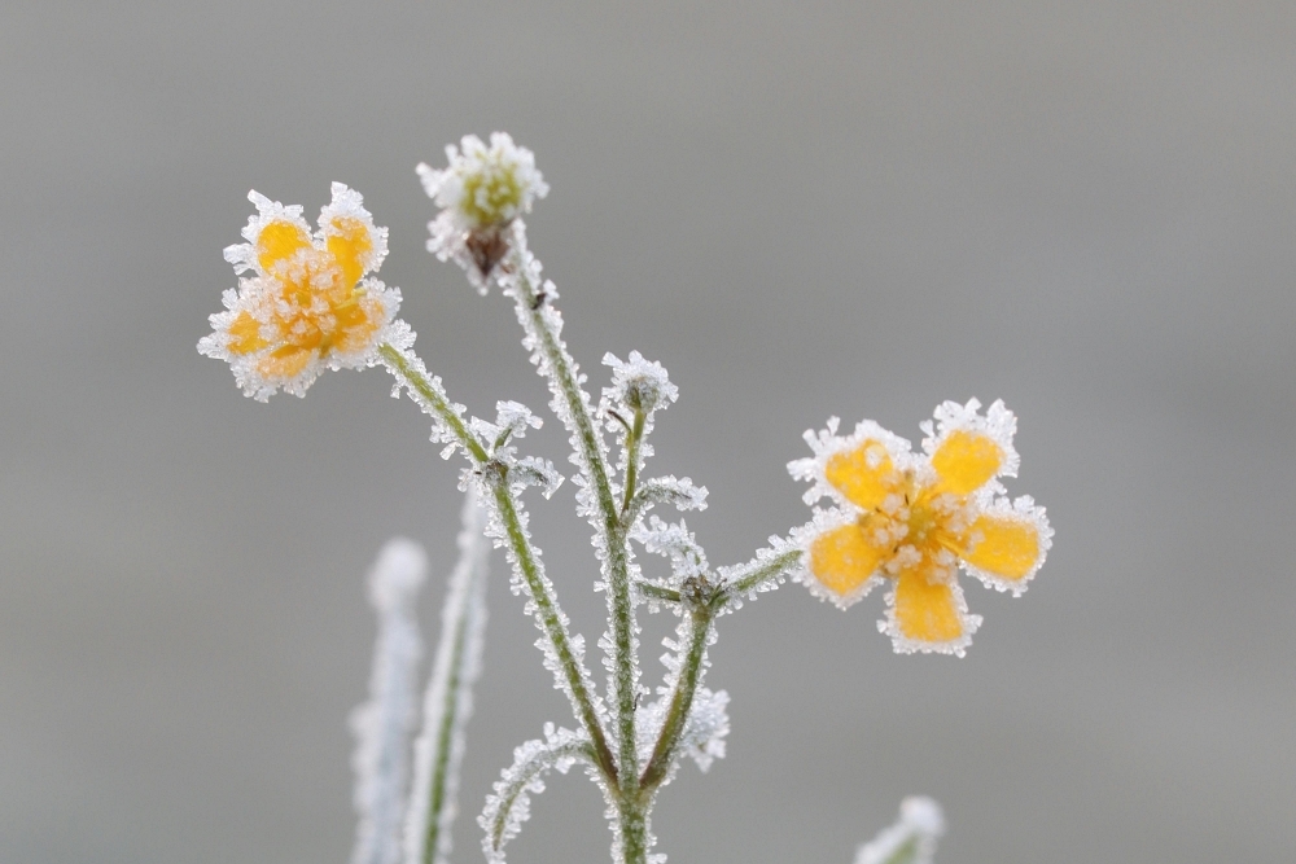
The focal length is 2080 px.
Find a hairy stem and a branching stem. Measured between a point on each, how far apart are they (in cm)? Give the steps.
Hairy stem: at (607, 513), depth ≈ 16.2 cm
Branching stem: at (519, 547), depth ≈ 16.5 cm
Difference in the image plane ≈ 0.8 cm
Depth difference = 16.5 - 16.2 = 0.3 cm
Distance = √(difference in the image plane² + depth difference²) = √(0.8² + 0.3²) = 0.9 cm
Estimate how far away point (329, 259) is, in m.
0.167
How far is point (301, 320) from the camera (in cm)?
16.6
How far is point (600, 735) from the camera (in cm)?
16.2
